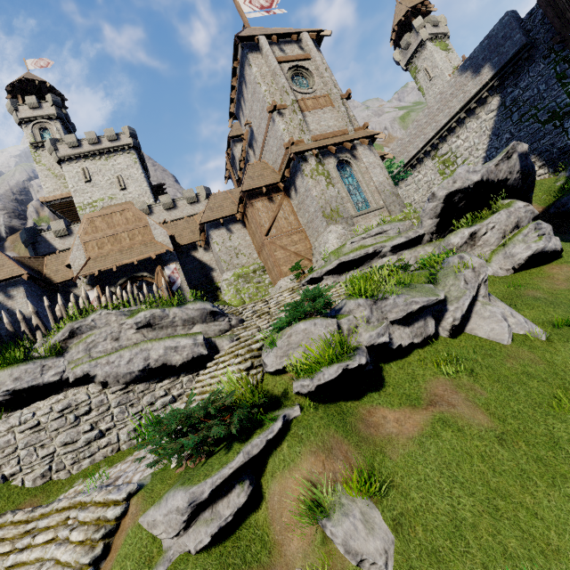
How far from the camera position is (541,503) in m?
4.86

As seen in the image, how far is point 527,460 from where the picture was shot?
17.8 ft

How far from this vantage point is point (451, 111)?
24156 mm

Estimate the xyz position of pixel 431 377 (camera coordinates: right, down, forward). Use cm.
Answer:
(381, 240, 741)

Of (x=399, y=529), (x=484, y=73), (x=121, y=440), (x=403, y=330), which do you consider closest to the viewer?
(x=399, y=529)

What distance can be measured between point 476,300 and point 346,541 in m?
7.44

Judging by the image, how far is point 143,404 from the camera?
35.6ft

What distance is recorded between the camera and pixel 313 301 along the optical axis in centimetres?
804

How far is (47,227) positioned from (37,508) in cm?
8810

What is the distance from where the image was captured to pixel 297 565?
15.4 ft

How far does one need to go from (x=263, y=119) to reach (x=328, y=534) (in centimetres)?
2246

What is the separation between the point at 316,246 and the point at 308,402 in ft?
43.6

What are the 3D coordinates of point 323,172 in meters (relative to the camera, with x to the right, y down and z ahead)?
(2.44, -7.11, 17.98)

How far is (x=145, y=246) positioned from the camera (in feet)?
65.9

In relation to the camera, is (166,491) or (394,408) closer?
(166,491)

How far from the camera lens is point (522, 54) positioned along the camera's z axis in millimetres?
18938

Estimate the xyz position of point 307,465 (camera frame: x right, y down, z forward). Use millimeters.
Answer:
(449, 3562, 5629)

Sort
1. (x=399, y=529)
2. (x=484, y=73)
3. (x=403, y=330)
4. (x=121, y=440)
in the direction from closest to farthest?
(x=399, y=529) < (x=403, y=330) < (x=121, y=440) < (x=484, y=73)

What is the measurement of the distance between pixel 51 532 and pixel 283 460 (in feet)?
19.7

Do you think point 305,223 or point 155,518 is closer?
point 155,518

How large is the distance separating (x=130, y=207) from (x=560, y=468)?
2415 centimetres

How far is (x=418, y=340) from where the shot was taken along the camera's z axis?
26.7 ft

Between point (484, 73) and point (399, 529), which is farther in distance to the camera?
point (484, 73)
